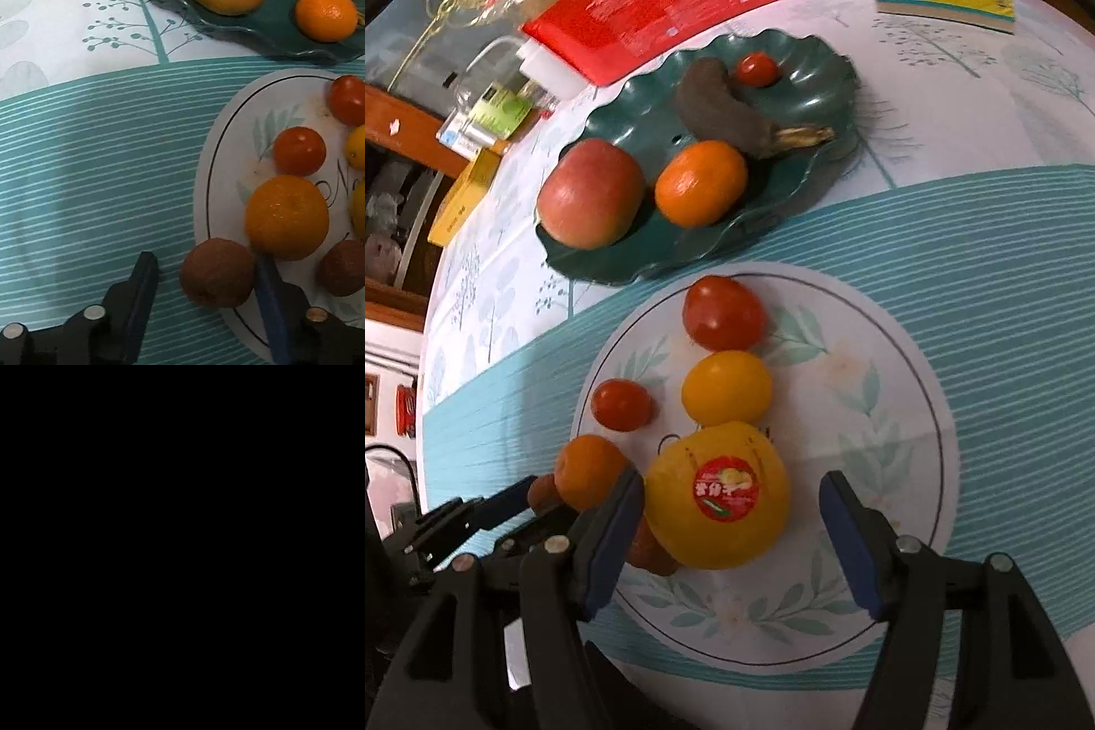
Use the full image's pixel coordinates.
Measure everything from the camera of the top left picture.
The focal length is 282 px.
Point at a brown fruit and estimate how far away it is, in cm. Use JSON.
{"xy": [217, 272], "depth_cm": 10.5}
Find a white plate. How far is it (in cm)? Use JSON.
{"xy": [226, 136], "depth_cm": 15.0}
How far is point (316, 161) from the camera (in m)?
0.13
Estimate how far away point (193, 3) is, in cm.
14.5
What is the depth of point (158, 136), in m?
0.14
